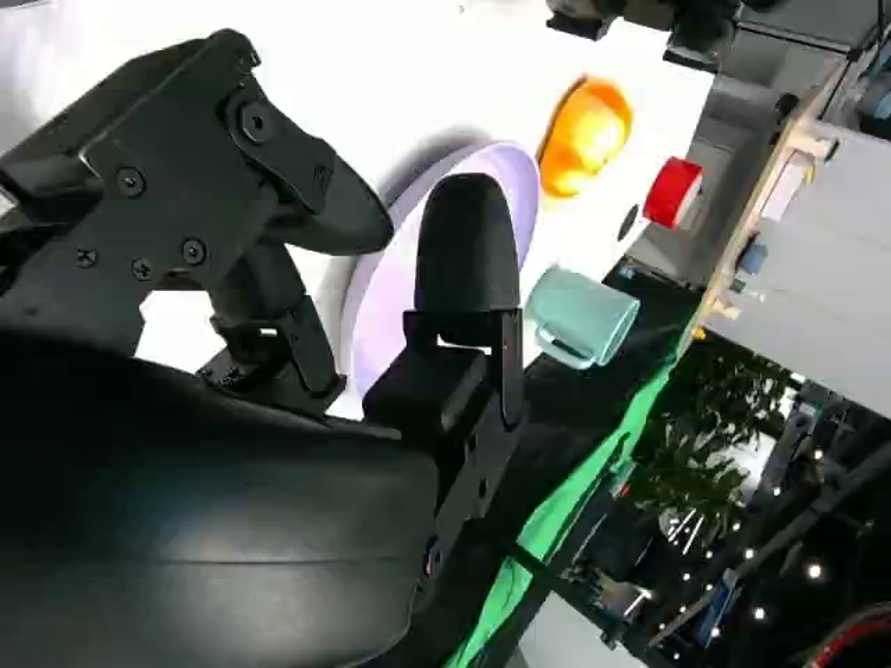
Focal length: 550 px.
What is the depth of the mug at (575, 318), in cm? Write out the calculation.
True size ≈ 9.1 cm
Opposite edges: (555, 360), (594, 281)
Apparent size = √((594 − 555)² + (360 − 281)²) = 88 px
Distance from the camera = focal length × true size ÷ apparent size = 550 × 9.1 ÷ 88 = 56.9 cm
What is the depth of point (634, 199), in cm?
71.6
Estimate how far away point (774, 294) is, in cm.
225.8
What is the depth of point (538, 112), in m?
0.39
